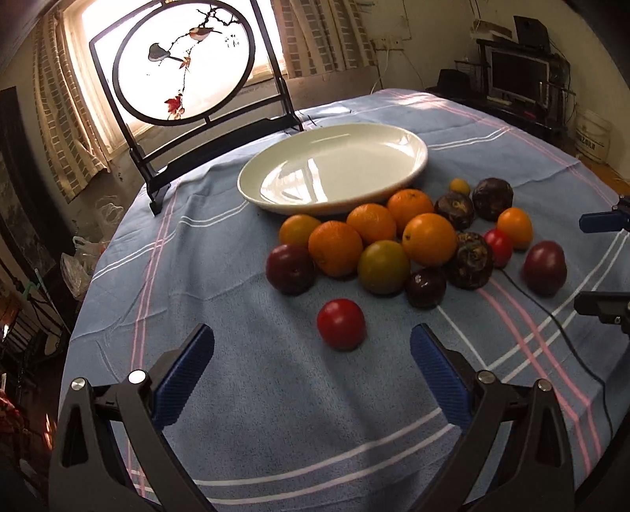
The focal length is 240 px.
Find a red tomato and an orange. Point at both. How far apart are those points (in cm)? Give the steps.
Red tomato: pixel (340, 319), depth ≈ 14.2 cm
Orange: pixel (335, 246), depth ≈ 17.5 cm
Offset in the image plane ≈ 4.5 cm
Depth offset = 17.5 - 14.2 = 3.3 cm
Straight-line distance = √(offset in the image plane² + depth offset²) = √(4.5² + 3.3²) = 5.6 cm
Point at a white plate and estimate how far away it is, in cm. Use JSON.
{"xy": [331, 169], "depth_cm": 31.9}
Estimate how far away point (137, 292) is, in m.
0.248
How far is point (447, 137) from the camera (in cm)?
34.7
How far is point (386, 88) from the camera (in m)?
1.016
